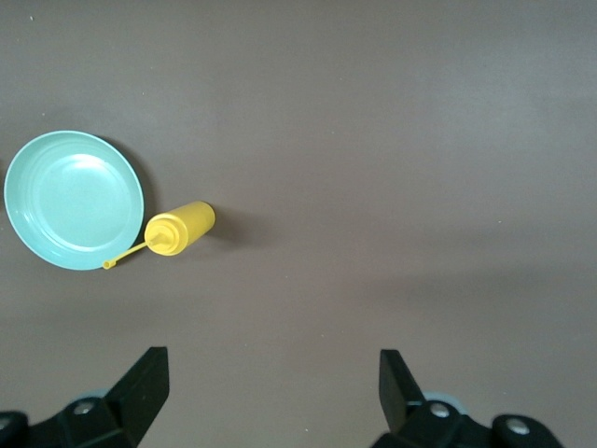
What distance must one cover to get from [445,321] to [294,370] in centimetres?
24.9

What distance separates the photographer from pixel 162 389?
146 millimetres

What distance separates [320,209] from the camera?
20.74 inches

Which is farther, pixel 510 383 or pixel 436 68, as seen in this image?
pixel 510 383

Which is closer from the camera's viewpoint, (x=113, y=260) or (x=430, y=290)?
(x=113, y=260)

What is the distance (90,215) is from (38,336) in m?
0.23

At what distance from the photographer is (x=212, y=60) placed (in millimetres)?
495

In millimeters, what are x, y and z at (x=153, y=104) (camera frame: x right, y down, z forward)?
(-208, -171, 506)

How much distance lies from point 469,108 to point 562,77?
0.432 feet

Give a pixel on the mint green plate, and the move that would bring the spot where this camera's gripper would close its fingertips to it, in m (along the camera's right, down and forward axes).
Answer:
[73,200], offset (-0.324, -0.097, 0.363)

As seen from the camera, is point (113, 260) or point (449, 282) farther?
point (449, 282)

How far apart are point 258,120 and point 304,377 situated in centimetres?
40.2

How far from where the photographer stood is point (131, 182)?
0.51m

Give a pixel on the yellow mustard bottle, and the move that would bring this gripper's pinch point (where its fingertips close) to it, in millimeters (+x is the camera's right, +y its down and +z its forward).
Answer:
(179, 229), offset (-119, -56, 222)

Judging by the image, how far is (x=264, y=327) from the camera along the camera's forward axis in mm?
561

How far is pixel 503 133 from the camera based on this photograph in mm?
506

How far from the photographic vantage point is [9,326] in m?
0.57

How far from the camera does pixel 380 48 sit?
19.25 inches

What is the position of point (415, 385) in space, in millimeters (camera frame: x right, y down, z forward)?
(38, 53, 120)
